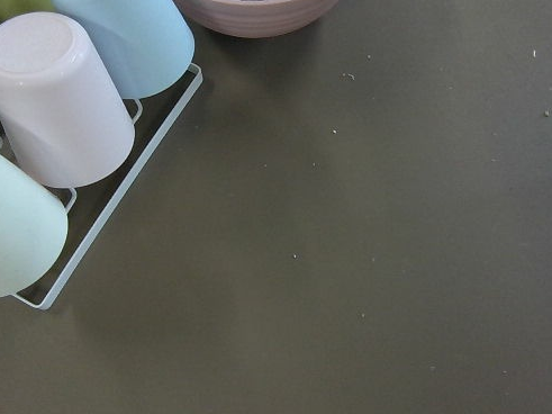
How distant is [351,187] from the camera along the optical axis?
42.0 cm

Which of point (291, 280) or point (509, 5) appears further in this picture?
point (509, 5)

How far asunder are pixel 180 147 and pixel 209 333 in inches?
5.92

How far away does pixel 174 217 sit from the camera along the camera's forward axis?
408mm

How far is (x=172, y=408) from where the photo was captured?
0.364m

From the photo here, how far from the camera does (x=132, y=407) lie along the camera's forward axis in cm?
36.4

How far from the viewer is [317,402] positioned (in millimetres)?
369

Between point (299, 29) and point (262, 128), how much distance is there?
10.4cm

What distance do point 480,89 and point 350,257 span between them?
190 millimetres

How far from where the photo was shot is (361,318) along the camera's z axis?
38.7 centimetres

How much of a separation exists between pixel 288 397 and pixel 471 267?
6.62 inches

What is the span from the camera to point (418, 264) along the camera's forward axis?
40.1 centimetres

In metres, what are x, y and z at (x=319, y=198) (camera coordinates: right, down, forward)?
(0.035, -0.007, 0.416)

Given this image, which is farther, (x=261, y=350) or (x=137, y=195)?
(x=137, y=195)

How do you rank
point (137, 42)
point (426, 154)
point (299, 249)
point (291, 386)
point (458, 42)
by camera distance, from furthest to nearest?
point (458, 42)
point (426, 154)
point (299, 249)
point (291, 386)
point (137, 42)

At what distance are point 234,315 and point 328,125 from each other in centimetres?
17.3

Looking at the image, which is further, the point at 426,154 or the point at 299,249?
the point at 426,154

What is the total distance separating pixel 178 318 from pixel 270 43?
249mm

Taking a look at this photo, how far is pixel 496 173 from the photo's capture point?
0.427 metres

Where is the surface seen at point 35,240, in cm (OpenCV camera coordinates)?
(-13.3, 1.8, 28.7)

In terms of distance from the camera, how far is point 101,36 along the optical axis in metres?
0.299

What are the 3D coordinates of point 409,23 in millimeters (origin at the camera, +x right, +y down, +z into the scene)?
(121, -167, 471)

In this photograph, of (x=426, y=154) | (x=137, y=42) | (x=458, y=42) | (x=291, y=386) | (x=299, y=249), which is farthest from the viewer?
(x=458, y=42)
